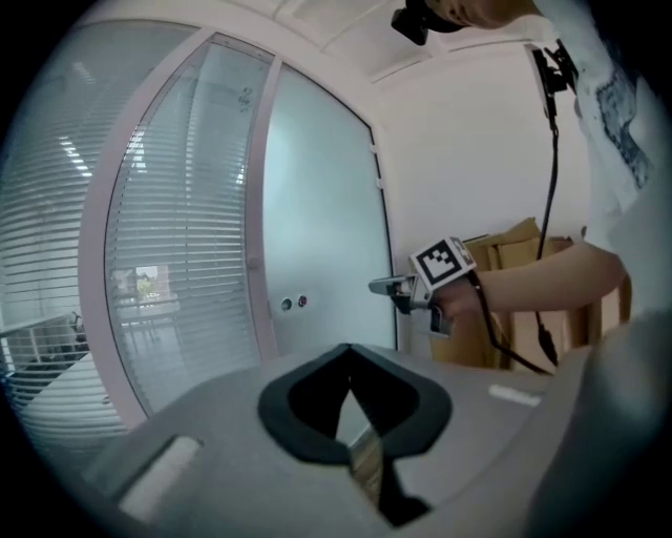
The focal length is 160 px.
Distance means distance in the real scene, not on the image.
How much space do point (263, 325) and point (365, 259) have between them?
0.599m

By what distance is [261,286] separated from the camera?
40.8 cm

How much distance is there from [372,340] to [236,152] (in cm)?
101.9

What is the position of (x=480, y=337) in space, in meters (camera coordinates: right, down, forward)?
(0.754, 0.382, 0.641)

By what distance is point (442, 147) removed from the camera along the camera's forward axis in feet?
2.884

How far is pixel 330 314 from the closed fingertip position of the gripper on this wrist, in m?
0.541

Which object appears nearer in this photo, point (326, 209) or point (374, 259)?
point (326, 209)

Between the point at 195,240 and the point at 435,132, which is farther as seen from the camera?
the point at 435,132

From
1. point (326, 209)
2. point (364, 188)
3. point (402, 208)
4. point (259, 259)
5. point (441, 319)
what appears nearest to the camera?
point (441, 319)

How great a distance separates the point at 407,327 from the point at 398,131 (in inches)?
64.75

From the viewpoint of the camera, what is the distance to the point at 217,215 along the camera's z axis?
0.335 metres

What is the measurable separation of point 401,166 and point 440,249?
4.037ft

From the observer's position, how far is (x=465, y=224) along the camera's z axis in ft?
2.728

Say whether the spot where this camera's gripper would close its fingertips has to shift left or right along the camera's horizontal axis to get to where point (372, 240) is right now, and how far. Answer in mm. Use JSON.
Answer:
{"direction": "right", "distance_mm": 178}

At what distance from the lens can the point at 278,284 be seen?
0.480 metres

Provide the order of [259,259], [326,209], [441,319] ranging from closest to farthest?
[441,319] → [259,259] → [326,209]

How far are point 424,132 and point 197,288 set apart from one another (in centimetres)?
165.4

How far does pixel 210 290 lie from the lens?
315mm

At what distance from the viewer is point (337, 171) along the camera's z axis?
727mm

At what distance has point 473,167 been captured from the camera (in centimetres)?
76.1

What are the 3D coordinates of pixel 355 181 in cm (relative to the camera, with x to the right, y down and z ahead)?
(8.7, -48.5, 82.7)

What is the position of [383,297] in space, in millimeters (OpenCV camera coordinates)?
(271, 192, 948)

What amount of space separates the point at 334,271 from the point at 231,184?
1.579 feet

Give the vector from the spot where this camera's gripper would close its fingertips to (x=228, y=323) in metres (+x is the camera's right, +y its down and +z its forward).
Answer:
(-0.289, 0.088, 0.228)

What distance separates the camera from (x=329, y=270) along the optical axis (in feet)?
2.107

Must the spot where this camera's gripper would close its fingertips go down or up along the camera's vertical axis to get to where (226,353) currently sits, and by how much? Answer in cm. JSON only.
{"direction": "down", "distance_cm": 16.6}

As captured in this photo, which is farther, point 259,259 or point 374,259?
point 374,259
